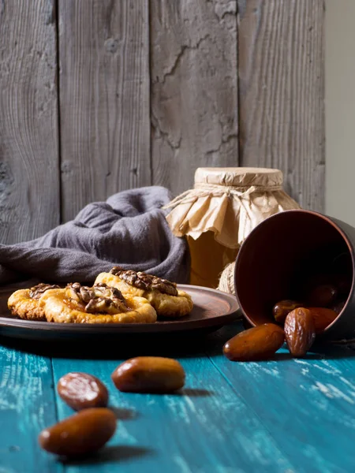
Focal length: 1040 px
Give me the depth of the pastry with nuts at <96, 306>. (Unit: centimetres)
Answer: 70.2 cm
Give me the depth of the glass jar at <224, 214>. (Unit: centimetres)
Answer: 87.2 cm
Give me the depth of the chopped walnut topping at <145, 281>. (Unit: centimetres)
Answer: 75.7 cm
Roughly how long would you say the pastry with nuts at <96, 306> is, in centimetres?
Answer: 7.6 cm
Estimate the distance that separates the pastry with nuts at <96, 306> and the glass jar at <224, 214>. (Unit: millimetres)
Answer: 205 mm
